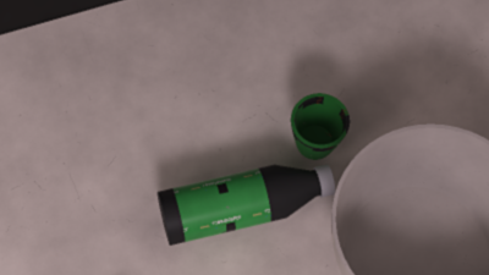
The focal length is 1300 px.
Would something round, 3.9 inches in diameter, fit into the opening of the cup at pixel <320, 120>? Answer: No.
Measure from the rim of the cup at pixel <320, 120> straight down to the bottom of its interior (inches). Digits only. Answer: 2.1
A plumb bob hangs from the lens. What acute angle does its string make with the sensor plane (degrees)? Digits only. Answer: 68
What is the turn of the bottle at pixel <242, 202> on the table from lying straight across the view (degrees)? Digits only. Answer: 15
